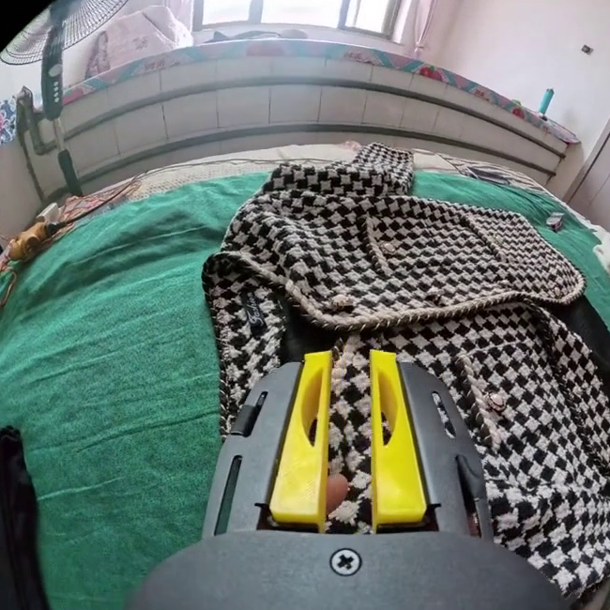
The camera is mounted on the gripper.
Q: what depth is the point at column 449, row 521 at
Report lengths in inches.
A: about 1.7 inches
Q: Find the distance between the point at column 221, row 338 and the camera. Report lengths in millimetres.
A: about 258 millimetres
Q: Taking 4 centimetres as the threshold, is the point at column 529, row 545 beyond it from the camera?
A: yes
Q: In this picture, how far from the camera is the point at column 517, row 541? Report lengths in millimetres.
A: about 100 millimetres
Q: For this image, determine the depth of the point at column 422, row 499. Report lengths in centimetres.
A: about 5.2 centimetres
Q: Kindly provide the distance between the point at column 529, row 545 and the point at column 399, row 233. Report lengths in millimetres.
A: about 406 millimetres
